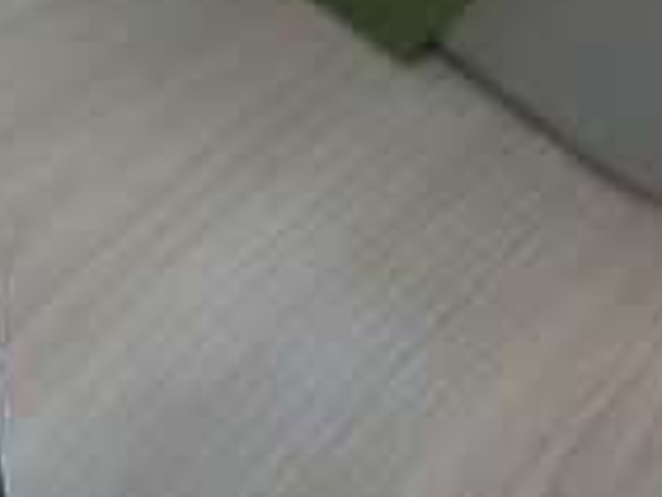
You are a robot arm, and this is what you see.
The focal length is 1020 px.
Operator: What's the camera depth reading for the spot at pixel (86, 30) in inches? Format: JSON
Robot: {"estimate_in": 10.9}
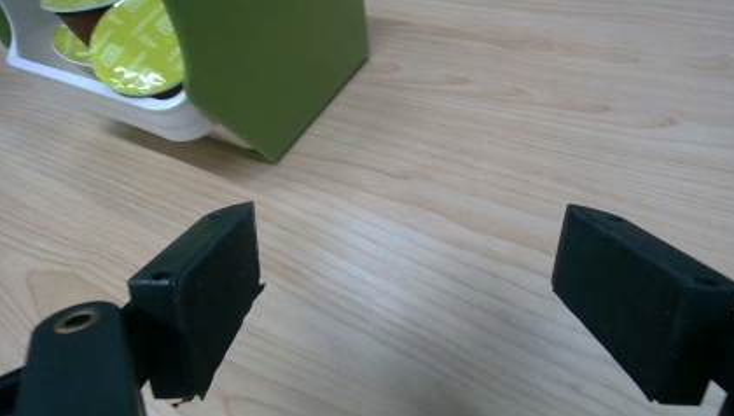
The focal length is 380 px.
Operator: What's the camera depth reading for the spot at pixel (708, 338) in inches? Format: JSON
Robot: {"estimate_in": 2.4}
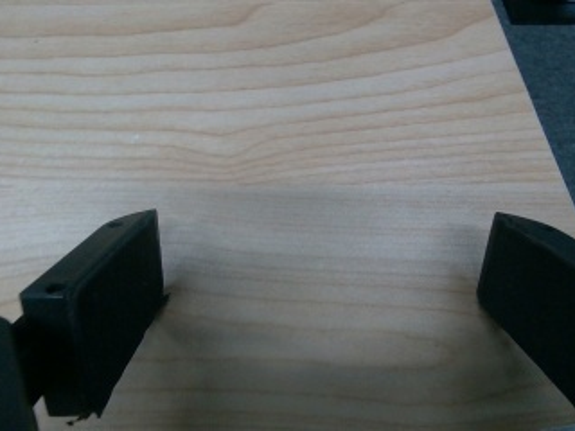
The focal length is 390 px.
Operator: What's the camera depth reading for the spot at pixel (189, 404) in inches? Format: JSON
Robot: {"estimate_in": 3.5}
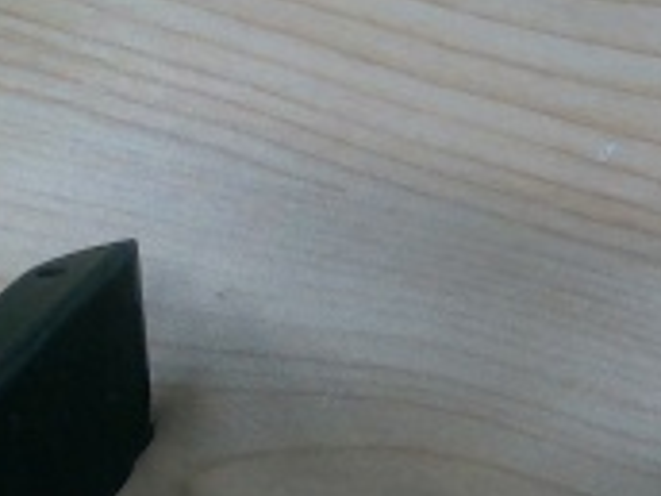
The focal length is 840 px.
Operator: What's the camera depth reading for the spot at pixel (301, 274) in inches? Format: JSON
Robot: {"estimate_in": 4.4}
